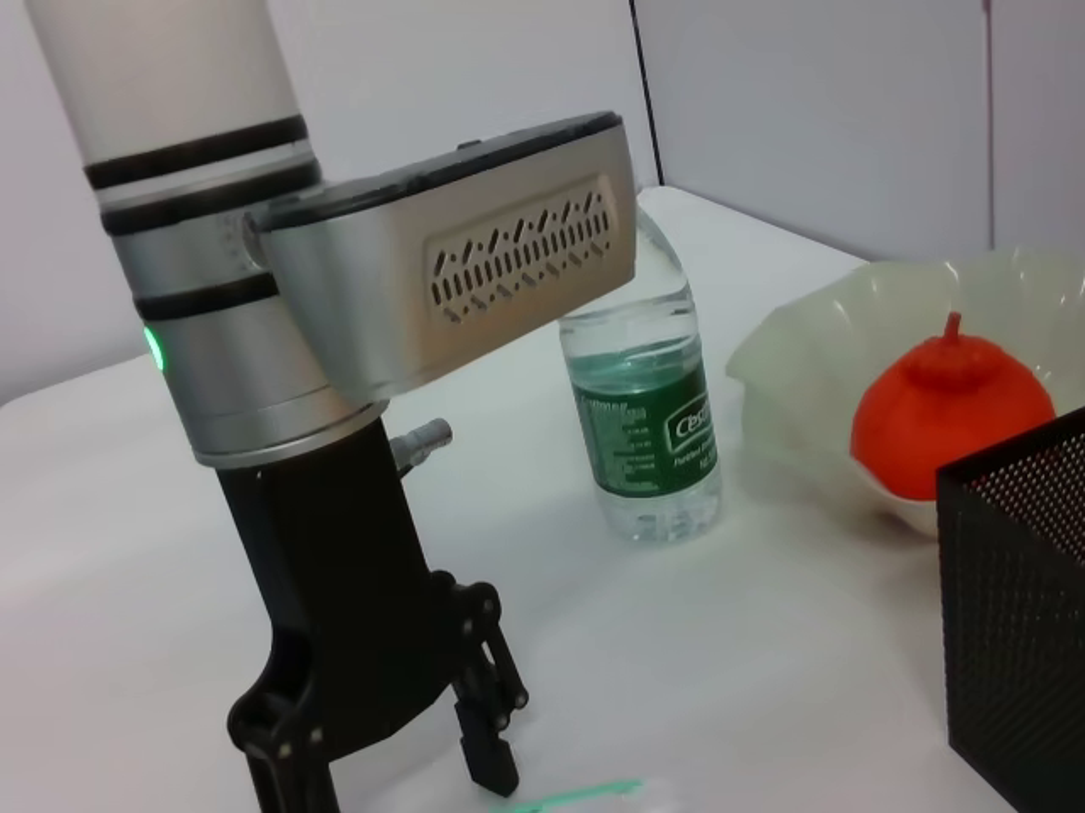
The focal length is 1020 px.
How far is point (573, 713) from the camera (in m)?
0.391
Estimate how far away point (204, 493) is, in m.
0.606
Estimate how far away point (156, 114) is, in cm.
23.9
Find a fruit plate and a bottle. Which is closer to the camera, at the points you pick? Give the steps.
Fruit plate: at (811, 359), depth ≈ 51.6 cm
Bottle: at (631, 346), depth ≈ 42.3 cm
Depths: 42.3 < 51.6
Closer to the camera: bottle
